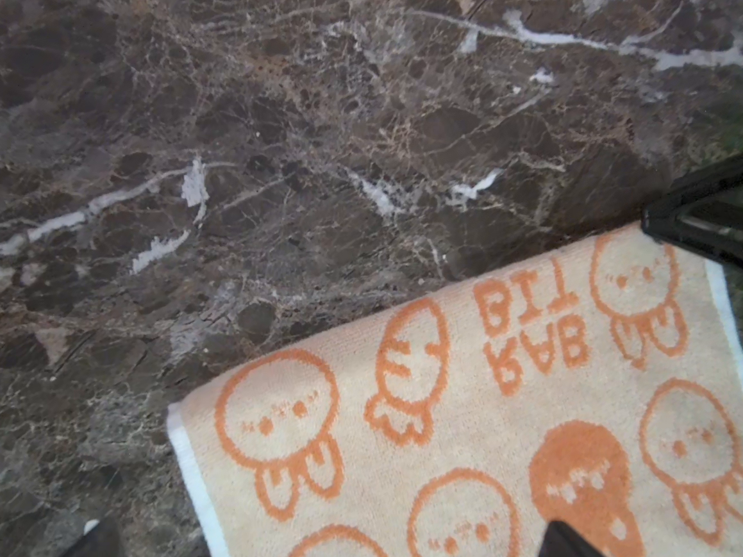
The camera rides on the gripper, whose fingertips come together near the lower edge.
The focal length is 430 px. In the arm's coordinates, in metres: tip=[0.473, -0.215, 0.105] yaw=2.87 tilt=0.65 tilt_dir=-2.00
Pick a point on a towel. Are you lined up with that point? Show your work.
Towel: pixel (384, 458)
Going straight down, the gripper lands at: (299, 469)
Gap right in the picture: about 0.038 m
Gap up in the picture: about 0.002 m
Picture right, in the arm's axes = (cos(yaw), sin(yaw)) = (cos(2.87), sin(2.87)) = (-0.963, 0.268)
Picture up, in the arm's axes = (-sin(yaw), cos(yaw)) = (-0.268, -0.963)
Move = gap right * picture right + gap up * picture up = 0.038 * (-0.963, 0.268) + 0.002 * (-0.268, -0.963) = (-0.037, 0.008) m
Goal = tip + move = (0.473, -0.215) + (-0.037, 0.008) = (0.436, -0.207) m
Length of the move = sqrt((-0.037)^2 + 0.008^2) = 0.038 m
Lined up (within 0.02 m)? 0.038 >= 0.02, so no
